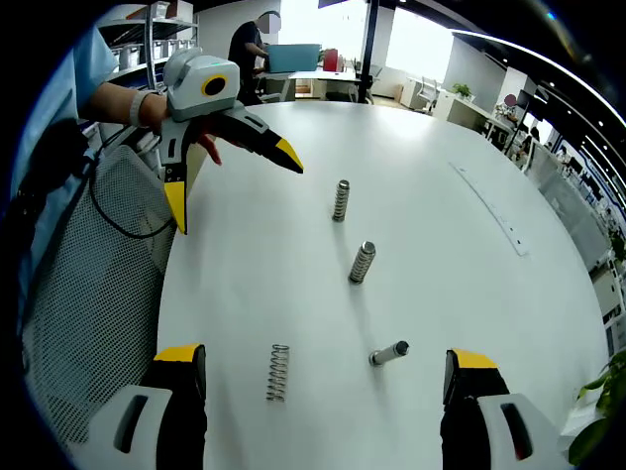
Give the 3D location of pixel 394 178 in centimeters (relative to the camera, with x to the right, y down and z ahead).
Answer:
(14.6, -10.3, 35.1)

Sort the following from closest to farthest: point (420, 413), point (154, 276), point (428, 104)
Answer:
point (420, 413), point (154, 276), point (428, 104)

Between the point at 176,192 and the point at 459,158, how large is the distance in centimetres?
64.8

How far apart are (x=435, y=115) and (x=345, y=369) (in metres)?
4.239

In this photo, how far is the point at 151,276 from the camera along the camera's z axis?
0.221 m

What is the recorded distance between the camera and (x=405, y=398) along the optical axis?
0.138 metres

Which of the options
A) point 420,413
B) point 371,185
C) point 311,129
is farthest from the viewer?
point 311,129

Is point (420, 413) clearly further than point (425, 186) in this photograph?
No

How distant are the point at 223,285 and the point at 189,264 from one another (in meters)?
0.058

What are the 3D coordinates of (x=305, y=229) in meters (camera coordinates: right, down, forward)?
(-0.009, -0.007, 0.263)

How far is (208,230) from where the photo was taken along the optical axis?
0.258 metres

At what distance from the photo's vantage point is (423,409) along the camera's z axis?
12.7cm

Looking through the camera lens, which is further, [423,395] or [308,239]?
[308,239]

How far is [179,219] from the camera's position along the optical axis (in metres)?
0.154

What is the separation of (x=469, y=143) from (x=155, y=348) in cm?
103.4

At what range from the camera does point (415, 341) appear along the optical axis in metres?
0.175

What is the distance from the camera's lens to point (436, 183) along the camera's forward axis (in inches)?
14.09

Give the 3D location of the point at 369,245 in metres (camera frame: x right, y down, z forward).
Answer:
(0.050, 0.009, 0.178)

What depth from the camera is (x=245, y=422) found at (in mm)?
121

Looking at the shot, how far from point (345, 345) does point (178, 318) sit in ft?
0.578

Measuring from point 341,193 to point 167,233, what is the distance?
0.868 feet

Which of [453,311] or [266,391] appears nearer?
[266,391]

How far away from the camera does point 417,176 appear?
36.5 centimetres
